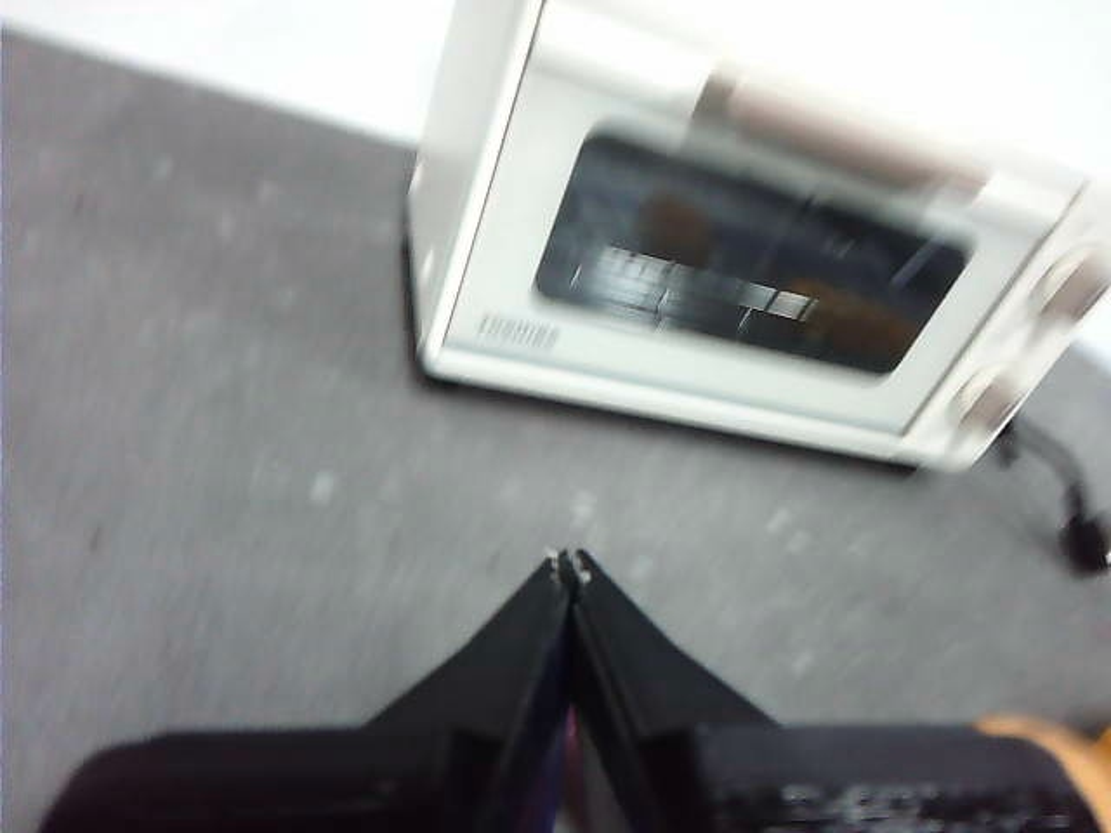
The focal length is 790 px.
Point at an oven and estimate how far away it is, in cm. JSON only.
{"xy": [747, 262], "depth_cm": 38.8}
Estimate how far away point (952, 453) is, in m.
0.495
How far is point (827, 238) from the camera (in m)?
0.387
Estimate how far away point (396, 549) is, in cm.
32.0
